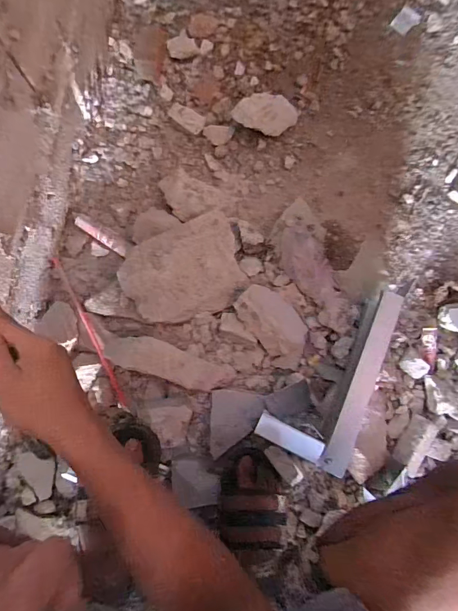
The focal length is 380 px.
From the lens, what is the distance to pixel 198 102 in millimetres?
702

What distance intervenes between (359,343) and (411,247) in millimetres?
220

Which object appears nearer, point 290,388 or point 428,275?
point 290,388

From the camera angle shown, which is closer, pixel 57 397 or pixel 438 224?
pixel 57 397

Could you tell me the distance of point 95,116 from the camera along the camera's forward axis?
675 mm

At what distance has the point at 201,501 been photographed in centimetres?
60.1

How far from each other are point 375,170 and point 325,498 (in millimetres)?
576

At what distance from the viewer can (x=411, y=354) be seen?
2.162 feet

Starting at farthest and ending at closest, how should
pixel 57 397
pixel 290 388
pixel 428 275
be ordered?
pixel 428 275, pixel 290 388, pixel 57 397

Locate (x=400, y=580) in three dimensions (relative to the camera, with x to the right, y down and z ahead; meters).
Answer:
(0.143, 0.229, 0.314)

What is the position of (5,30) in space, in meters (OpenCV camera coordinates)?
(-0.226, -0.277, 0.398)

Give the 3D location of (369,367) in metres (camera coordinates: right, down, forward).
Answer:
(0.211, 0.093, 0.573)

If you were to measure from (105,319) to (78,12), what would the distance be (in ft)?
1.41

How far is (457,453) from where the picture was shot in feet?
2.13

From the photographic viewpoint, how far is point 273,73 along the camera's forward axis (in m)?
0.72

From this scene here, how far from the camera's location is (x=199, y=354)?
2.097 ft

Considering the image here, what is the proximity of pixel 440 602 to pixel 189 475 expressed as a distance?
1.297ft

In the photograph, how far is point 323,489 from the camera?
632 millimetres

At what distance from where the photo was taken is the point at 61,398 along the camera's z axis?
1.070 ft

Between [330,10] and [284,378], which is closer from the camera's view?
[284,378]

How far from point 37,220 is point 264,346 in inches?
15.00

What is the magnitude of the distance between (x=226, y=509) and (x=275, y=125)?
2.086ft

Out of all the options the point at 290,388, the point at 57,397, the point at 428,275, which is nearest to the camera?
the point at 57,397
